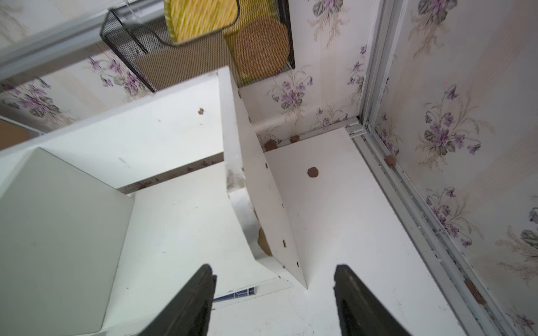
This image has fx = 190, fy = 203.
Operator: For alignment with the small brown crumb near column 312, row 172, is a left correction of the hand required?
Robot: no
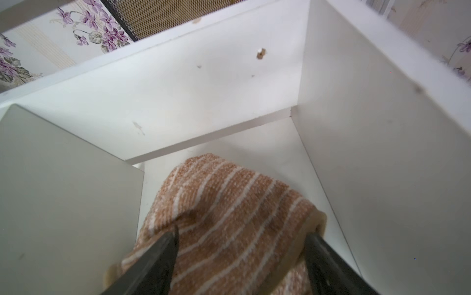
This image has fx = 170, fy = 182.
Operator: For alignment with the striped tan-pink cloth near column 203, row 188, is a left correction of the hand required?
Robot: yes
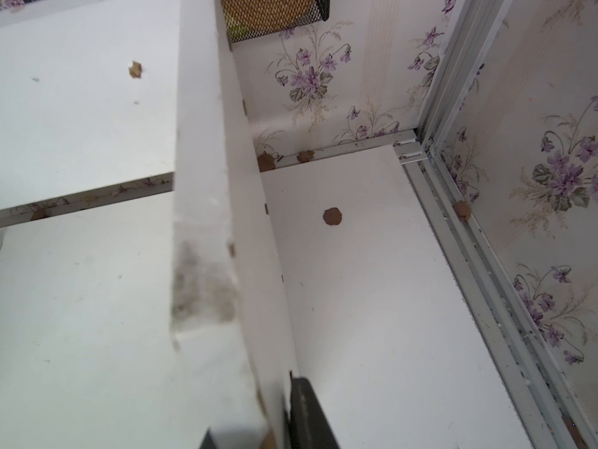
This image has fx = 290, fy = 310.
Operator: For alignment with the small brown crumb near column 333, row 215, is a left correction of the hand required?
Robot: no
